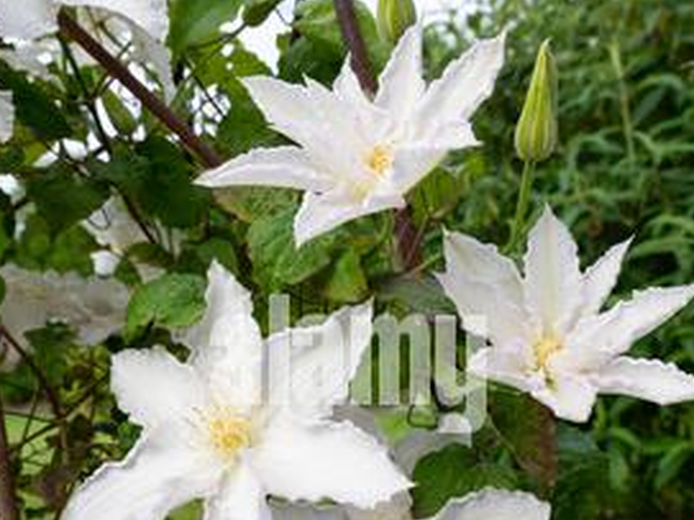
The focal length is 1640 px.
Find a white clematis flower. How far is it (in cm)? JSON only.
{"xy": [236, 444], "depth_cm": 66.1}
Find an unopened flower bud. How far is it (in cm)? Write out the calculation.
Pixel: (539, 111)
Endpoints: (533, 160), (546, 39)
Size in the image = √((546 - 533)² + (160 - 39)²) = 122 px
Actual size ≈ 5.0 cm
Distance = focal length × actual size / size in the image = 1640 × 5.0 / 122 = 67.2 cm
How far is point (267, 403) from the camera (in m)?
0.67
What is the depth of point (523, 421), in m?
0.69
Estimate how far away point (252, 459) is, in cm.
65.4
